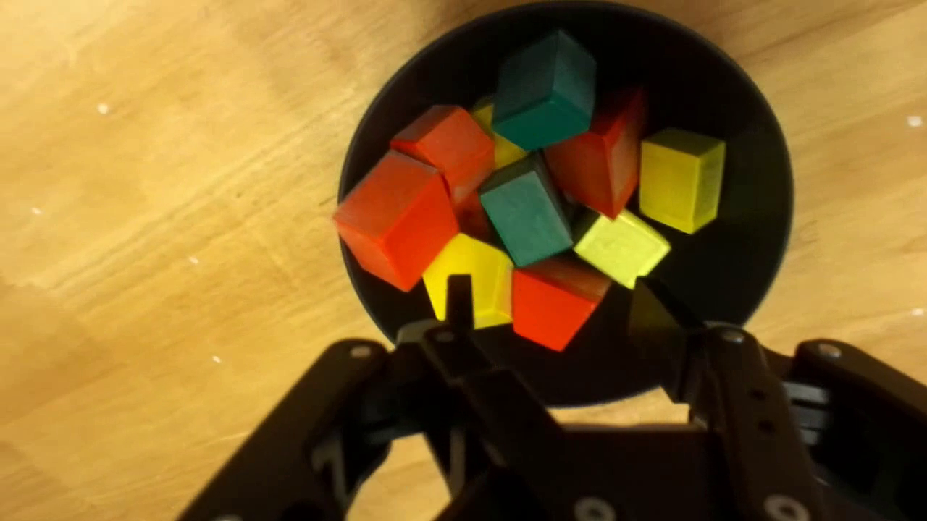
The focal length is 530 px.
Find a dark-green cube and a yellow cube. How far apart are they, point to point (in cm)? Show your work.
Dark-green cube: at (544, 90), depth ~ 18.7 cm
Yellow cube: at (681, 181), depth ~ 21.5 cm
Offset in the image plane ~ 6.6 cm
Depth offset = 21.5 - 18.7 = 2.8 cm
Distance = sqrt(offset in the image plane**2 + depth offset**2) = sqrt(6.6**2 + 2.8**2) = 7.2 cm
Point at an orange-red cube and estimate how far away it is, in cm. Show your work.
Pixel: (554, 307)
Opposite edges: (523, 337), (573, 261)
Apparent span = sqrt((573 - 523)**2 + (337 - 261)**2) = 91 px
True span ~ 4.3 cm
Depth = focal length * true span / apparent span = 530 * 4.3 / 91 = 25.0 cm
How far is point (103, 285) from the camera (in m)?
0.321
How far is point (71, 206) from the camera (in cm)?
29.5
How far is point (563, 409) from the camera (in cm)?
33.5
